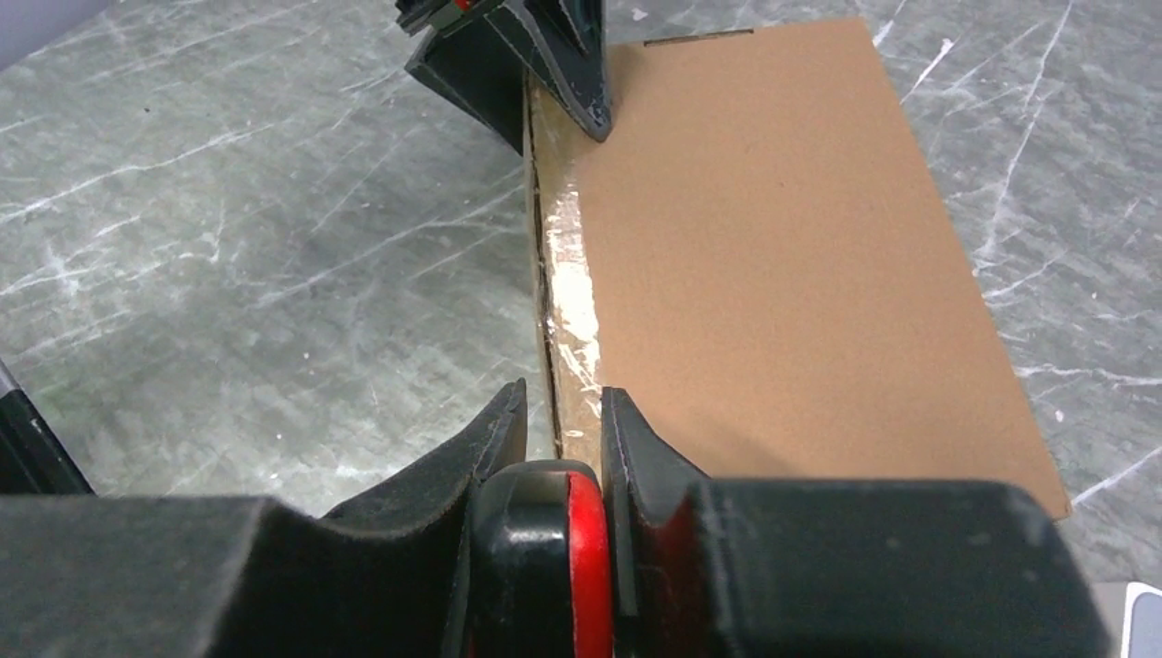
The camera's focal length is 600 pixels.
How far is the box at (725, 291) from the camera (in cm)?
25.8
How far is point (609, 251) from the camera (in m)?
0.263
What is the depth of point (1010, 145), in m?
0.355
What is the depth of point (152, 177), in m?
0.379
